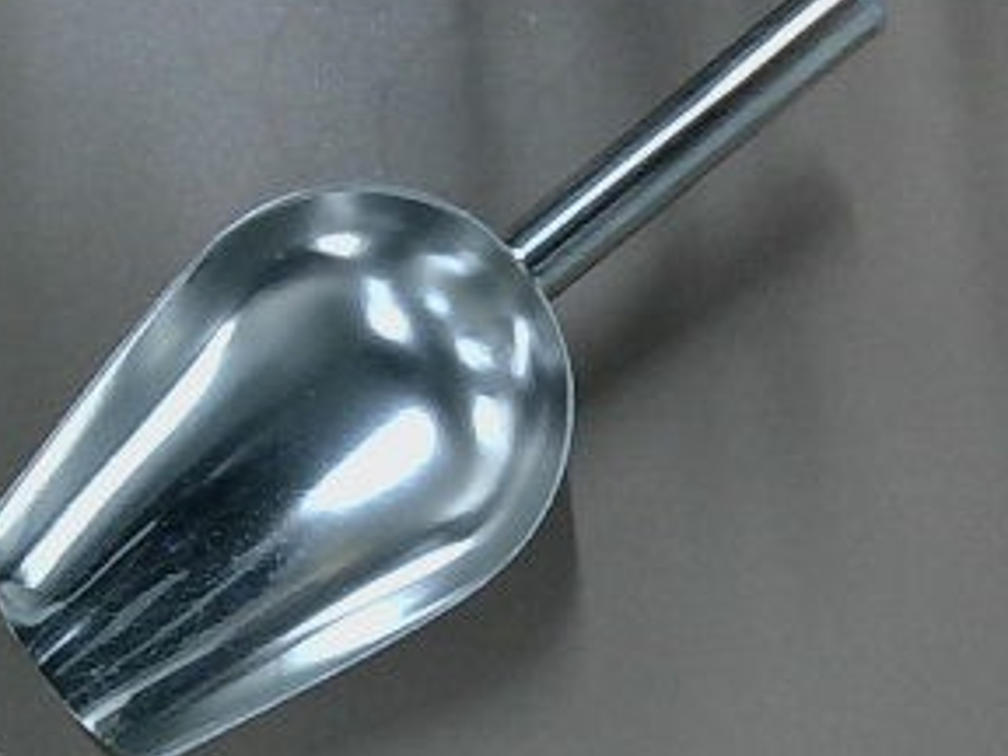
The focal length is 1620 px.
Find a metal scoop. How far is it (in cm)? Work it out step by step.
Position in the image: (316, 446)
Edge pixels: (314, 193), (566, 446)
Size in the image = sqrt((566 - 314)^2 + (446 - 193)^2) = 357 px
True size ≈ 7.8 cm
Distance = focal length * true size / size in the image = 1620 * 7.8 / 357 = 35.4 cm
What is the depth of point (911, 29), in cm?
39.5
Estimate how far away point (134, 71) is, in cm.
40.0
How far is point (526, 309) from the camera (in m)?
0.342
